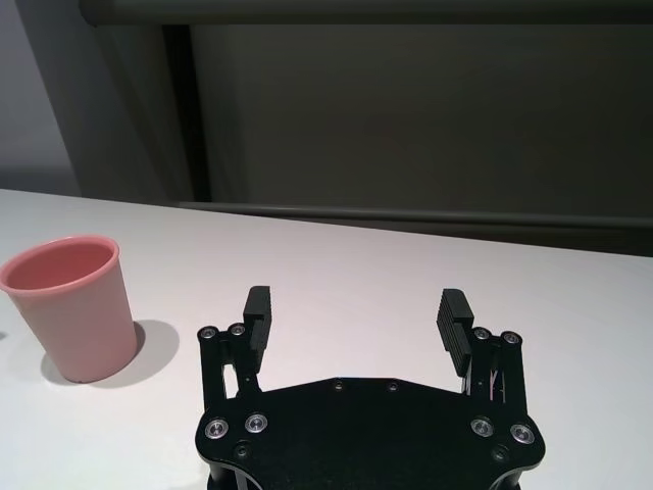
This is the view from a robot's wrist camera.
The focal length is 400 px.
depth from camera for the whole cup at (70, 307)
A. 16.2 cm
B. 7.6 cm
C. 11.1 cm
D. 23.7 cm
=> D
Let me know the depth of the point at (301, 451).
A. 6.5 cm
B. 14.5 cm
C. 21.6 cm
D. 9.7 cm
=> D
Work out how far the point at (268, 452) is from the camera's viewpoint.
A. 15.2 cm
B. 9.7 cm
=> B
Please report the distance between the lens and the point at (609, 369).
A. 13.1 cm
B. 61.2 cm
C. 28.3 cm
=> C
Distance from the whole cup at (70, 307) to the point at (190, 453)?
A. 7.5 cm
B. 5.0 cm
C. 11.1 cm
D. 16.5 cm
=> C
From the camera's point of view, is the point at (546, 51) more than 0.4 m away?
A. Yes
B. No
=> A
